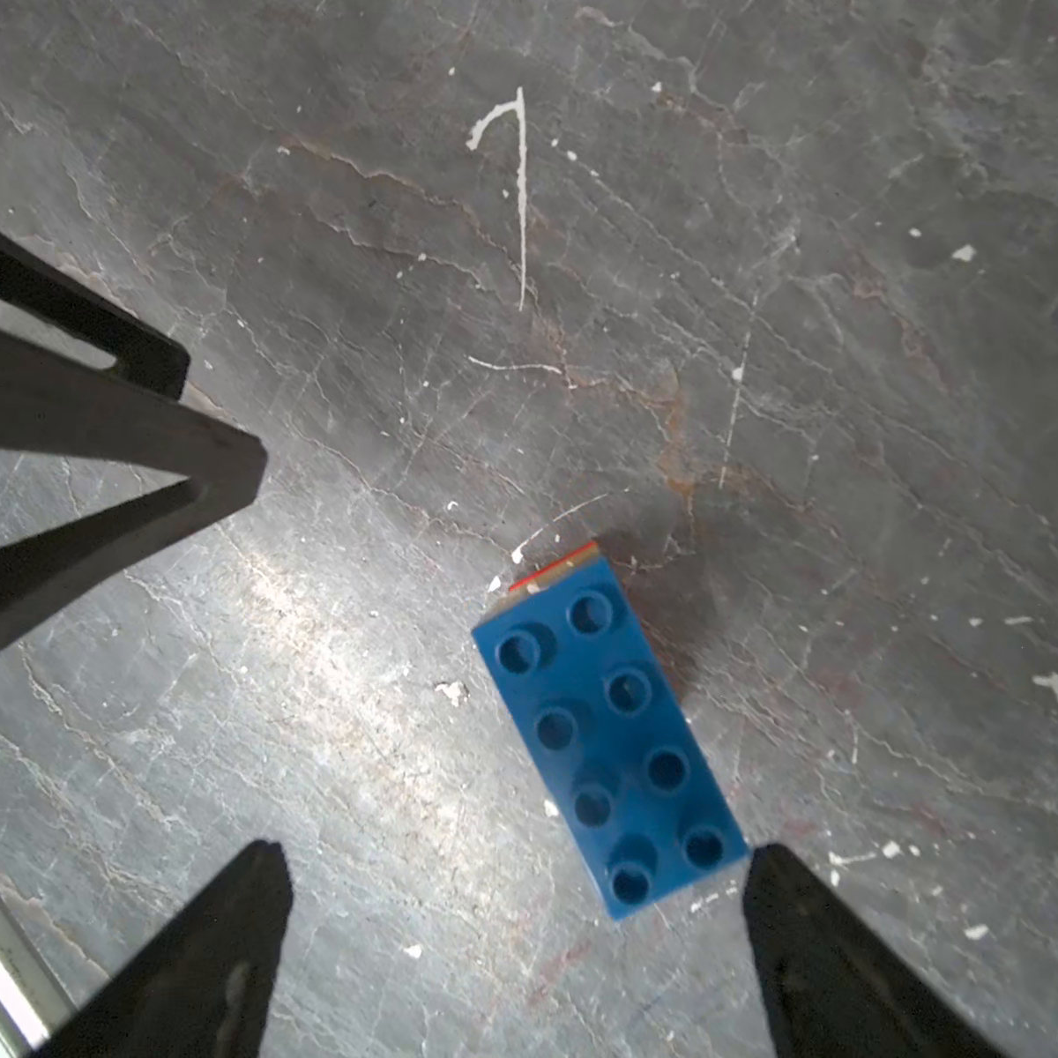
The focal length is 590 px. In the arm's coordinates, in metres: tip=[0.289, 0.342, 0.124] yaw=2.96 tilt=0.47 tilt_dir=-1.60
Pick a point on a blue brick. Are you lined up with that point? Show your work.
Blue brick: at (569, 659)
Going straight down, the gripper lands at: (540, 797)
Error right in the picture ≈ 0.005 m
Error up in the picture ≈ 0.026 m
Picture right, in the arm's axes = (cos(yaw), sin(yaw)) = (cos(2.96), sin(2.96)) = (-0.984, 0.181)
Picture up, in the arm's axes = (-sin(yaw), cos(yaw)) = (-0.181, -0.984)
Move = error right × picture right + error up × picture up = 0.005 × (-0.984, 0.181) + 0.026 × (-0.181, -0.984) = (-0.010, -0.025) m
Target = tip + move = (0.289, 0.342) + (-0.010, -0.025) = (0.279, 0.317) m
Distance to move = √((-0.010)² + (-0.025)²) = 0.027 m
Lined up (within 0.02 m)? 0.027 ≥ 0.02, so no
